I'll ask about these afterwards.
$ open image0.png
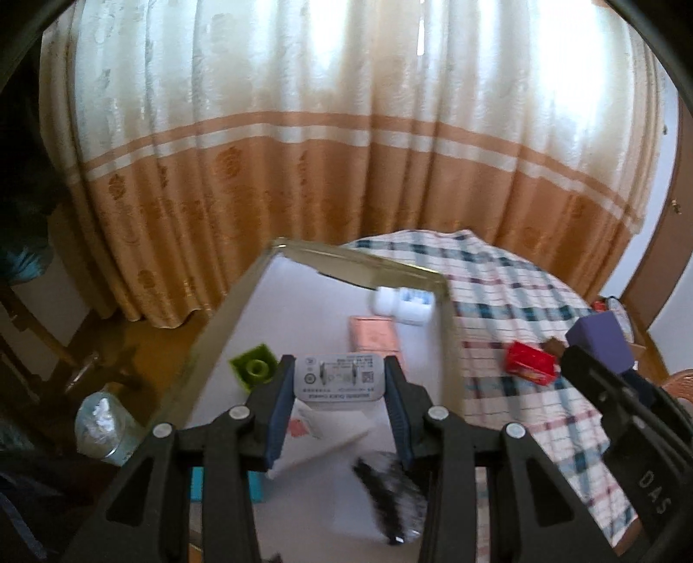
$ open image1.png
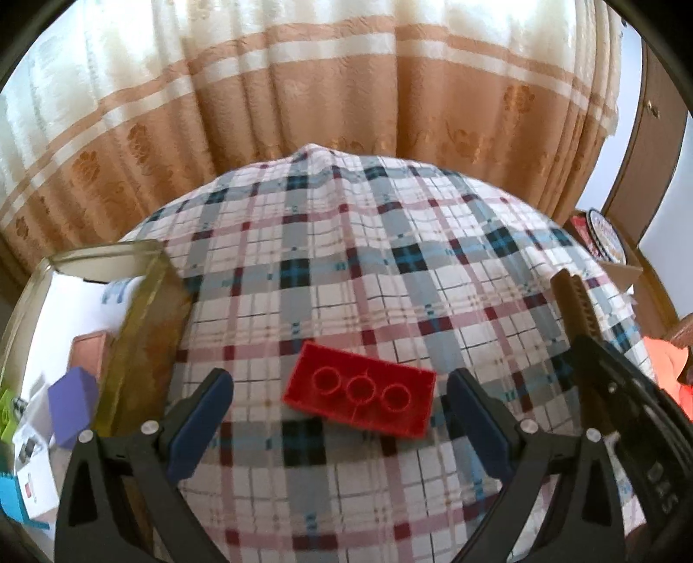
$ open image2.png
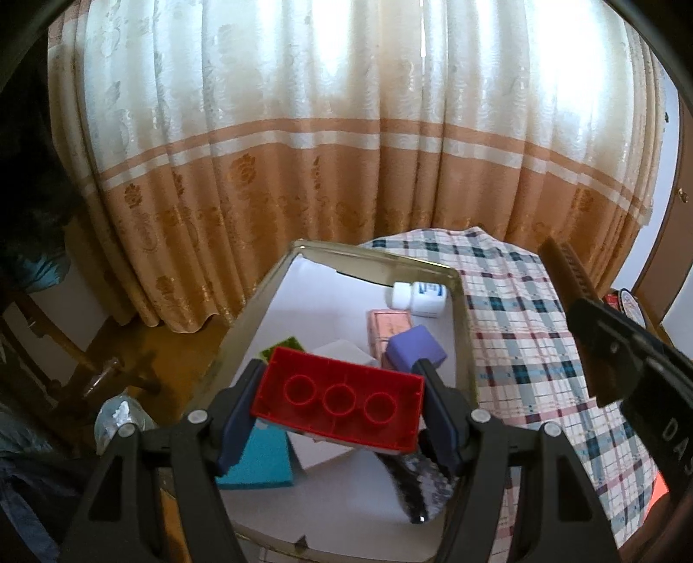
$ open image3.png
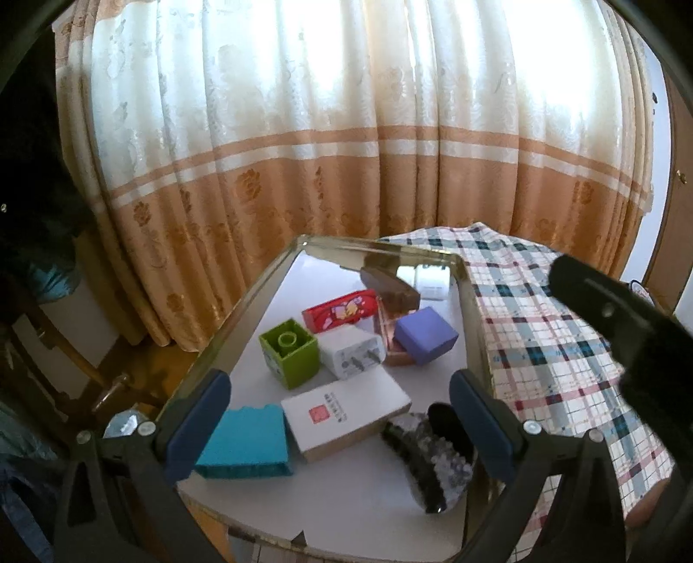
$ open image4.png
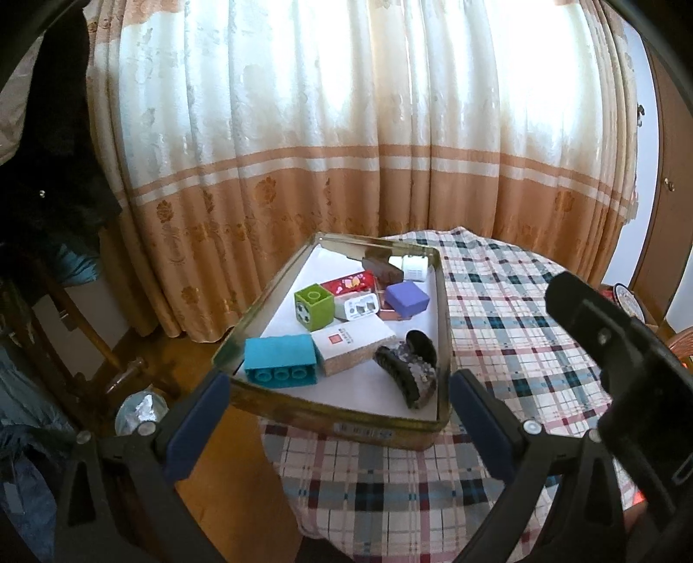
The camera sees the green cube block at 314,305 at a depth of 26.9 cm.
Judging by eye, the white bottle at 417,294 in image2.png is 26.1 cm from the camera.
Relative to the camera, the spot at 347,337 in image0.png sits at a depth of 24.8 cm.
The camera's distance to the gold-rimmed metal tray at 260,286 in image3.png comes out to 24.3 cm.
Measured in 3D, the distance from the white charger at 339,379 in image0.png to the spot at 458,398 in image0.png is 11.6 cm.
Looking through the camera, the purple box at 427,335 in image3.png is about 19.2 cm away.
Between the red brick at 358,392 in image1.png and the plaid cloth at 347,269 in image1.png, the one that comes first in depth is the red brick.
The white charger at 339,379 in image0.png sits 10.4 cm from the camera.
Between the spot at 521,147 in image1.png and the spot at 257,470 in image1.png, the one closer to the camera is the spot at 257,470 in image1.png.
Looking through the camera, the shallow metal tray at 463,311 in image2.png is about 23.9 cm away.
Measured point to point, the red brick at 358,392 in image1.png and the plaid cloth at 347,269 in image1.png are 8.8 cm apart.
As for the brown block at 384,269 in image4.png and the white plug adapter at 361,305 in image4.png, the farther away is the brown block.
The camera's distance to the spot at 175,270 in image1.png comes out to 14.8 cm.
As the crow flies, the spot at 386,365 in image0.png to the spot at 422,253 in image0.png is 29.2 cm.
